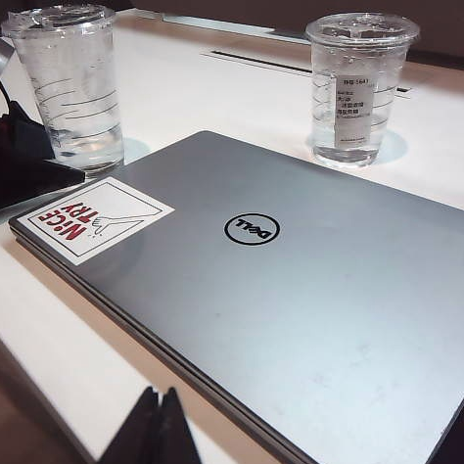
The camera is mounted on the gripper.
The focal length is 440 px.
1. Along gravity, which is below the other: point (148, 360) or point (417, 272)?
Point (148, 360).
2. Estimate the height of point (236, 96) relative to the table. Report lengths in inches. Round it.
0 inches.
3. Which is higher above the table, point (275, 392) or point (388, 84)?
Point (388, 84).
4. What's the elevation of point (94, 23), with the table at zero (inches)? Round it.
6 inches.
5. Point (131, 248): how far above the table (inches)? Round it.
1 inch.
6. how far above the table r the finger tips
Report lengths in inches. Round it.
5 inches.
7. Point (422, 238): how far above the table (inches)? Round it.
1 inch.
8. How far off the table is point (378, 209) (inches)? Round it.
1 inch.
